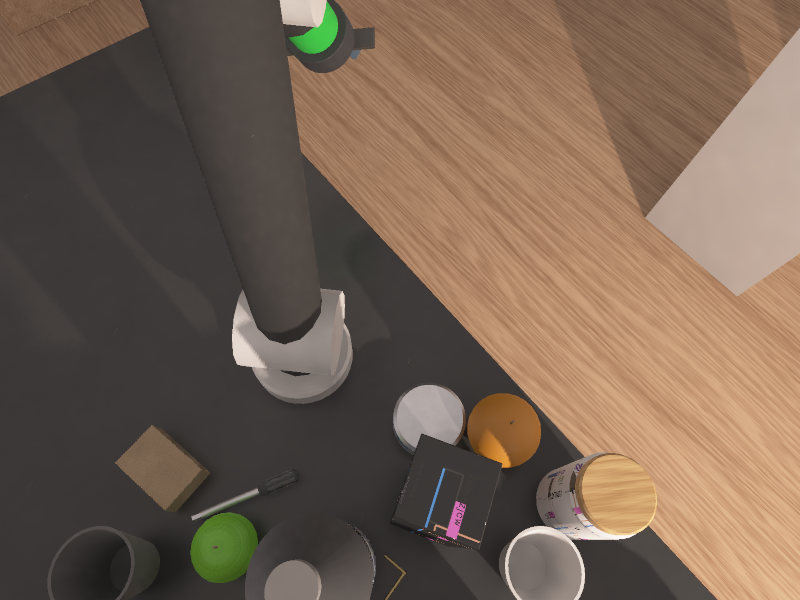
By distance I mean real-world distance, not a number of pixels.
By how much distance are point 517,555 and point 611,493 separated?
0.162 m

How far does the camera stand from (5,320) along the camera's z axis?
685mm

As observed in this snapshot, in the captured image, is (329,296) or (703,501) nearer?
(329,296)

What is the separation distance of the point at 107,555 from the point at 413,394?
1.207 ft

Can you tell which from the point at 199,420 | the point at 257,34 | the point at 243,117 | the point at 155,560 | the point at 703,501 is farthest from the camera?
the point at 703,501

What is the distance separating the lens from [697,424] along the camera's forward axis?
1.269 m

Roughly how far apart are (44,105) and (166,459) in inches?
24.34

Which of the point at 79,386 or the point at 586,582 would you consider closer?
the point at 586,582

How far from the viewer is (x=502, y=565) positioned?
21.14 inches

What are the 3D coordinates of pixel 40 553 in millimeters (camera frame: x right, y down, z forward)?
(-390, 275, 577)

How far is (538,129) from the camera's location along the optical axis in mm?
1632

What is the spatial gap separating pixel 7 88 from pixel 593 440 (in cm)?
197.0

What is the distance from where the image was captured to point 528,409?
1.935 feet

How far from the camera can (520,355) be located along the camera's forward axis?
132.8 centimetres

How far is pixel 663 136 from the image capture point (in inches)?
64.37

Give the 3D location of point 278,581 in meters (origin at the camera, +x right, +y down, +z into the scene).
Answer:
(-0.068, 0.158, 0.299)

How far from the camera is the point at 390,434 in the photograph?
640mm
